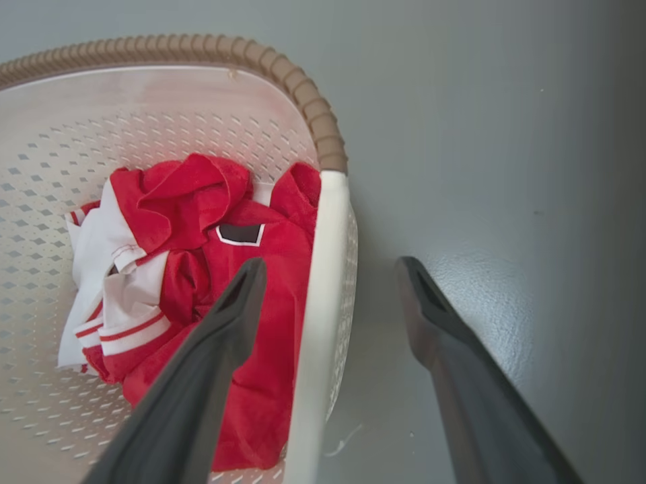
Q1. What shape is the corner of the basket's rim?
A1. Rounded, like a curve

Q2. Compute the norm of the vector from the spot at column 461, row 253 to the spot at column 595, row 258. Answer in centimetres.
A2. roughly 7.9 cm

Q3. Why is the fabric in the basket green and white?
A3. It isn't green and white; the fabric is mostly red with some white.

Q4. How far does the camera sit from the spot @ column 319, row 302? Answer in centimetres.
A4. roughly 10.5 cm

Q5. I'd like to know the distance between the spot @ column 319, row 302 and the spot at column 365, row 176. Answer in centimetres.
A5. roughly 17.0 cm

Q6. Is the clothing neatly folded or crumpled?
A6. It is crumpled in a loose heap.

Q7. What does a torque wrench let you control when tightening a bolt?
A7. How much turning force is applied

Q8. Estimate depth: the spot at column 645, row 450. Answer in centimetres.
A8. roughly 18.2 cm

